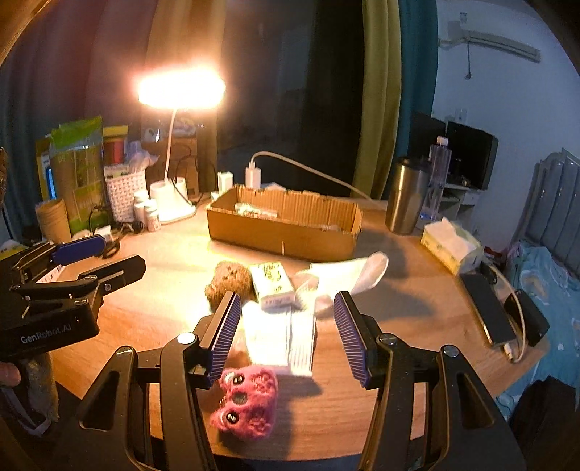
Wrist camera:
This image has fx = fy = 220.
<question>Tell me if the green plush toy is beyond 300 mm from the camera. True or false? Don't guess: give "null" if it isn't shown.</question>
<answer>null</answer>
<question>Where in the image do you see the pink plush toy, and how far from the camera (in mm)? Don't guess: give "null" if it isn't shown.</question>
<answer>(245, 402), 142 mm</answer>
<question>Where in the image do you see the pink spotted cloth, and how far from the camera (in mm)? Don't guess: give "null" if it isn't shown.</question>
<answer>null</answer>
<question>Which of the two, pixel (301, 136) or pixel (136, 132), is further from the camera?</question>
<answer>Pixel (301, 136) is further.</answer>
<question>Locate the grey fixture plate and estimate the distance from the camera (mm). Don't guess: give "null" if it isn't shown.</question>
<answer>null</answer>
